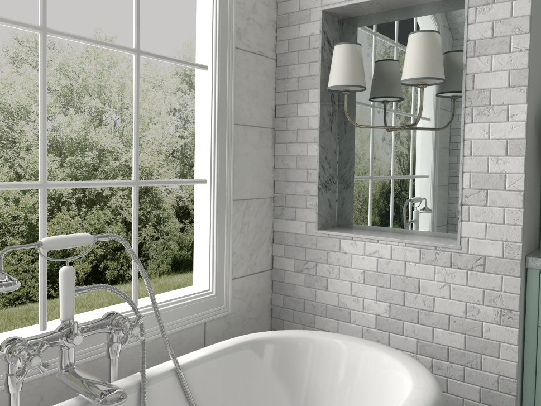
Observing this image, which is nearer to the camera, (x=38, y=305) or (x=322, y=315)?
(x=322, y=315)

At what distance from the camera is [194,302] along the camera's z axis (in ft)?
7.30

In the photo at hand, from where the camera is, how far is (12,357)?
4.56ft

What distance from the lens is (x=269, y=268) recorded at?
105 inches

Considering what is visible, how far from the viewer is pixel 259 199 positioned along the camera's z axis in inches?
100

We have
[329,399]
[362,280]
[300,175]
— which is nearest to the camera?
[329,399]

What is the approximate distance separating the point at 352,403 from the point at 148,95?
712 centimetres

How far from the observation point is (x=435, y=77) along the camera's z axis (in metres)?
2.00

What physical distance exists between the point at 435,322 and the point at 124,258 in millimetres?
6646

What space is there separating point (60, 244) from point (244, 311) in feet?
3.91

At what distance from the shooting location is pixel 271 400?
2.06 m

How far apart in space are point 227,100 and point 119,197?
599 centimetres

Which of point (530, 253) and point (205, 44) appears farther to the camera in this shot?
point (205, 44)

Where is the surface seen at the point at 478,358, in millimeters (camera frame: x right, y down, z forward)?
(848, 631, 2044)

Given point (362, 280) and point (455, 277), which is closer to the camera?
point (455, 277)

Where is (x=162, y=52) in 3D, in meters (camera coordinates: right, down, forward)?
(-1.85, -2.57, 8.35)

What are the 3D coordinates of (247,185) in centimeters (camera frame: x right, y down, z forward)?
(-12, -9, 246)

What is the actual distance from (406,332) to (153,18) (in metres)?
7.42

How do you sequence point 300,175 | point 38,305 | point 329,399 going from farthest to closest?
point 38,305, point 300,175, point 329,399

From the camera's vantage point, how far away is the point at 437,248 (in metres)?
2.12

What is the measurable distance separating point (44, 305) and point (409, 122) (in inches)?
68.5

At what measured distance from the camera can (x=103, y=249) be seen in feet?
25.3

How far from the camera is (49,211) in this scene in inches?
274
